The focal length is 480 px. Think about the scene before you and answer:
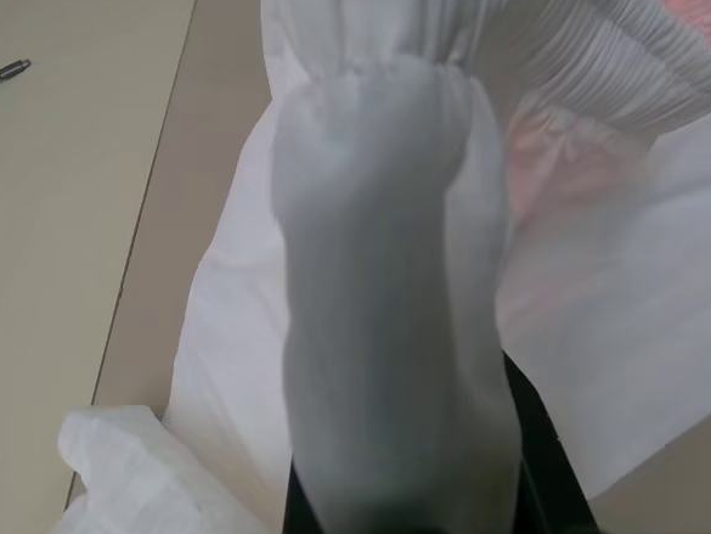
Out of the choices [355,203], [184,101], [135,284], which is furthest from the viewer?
[184,101]

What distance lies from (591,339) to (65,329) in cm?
28.4

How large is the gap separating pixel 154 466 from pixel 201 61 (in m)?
0.303

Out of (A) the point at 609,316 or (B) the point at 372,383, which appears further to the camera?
(A) the point at 609,316

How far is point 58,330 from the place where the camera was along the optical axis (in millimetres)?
288

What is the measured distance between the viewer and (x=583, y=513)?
5.6cm

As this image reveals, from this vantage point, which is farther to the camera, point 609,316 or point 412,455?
point 609,316

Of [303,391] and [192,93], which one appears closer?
[303,391]

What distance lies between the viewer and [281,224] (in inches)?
2.20

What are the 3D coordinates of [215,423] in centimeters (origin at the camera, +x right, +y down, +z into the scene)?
(-5.2, 5.9, 17.8)

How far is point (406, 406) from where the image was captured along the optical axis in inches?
2.19

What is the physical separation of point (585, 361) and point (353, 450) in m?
0.118

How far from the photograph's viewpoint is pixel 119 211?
316mm

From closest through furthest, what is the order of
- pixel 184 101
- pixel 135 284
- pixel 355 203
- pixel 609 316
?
pixel 355 203
pixel 609 316
pixel 135 284
pixel 184 101

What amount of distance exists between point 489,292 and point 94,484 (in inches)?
6.95

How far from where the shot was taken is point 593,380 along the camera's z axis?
0.473 feet

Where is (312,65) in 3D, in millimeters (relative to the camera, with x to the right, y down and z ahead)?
(-5, -24, 57)

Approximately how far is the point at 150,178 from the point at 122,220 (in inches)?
1.32

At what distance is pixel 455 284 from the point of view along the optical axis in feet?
0.197

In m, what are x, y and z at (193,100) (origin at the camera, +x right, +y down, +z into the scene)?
(-0.114, -0.118, 0.338)

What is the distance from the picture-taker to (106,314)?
0.901 ft

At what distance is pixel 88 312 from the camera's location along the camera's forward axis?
284 mm

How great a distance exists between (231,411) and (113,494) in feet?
0.159
